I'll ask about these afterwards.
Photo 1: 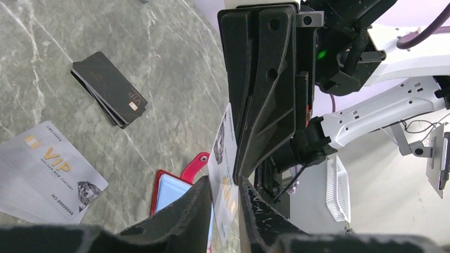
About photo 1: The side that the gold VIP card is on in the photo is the left.
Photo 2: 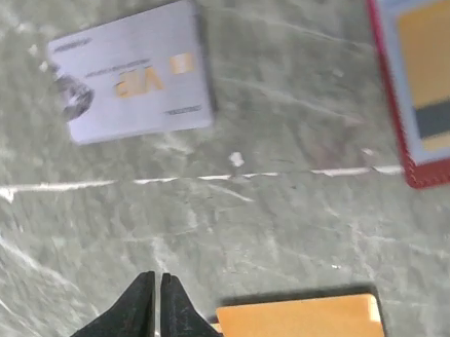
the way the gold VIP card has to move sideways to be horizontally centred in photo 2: right.
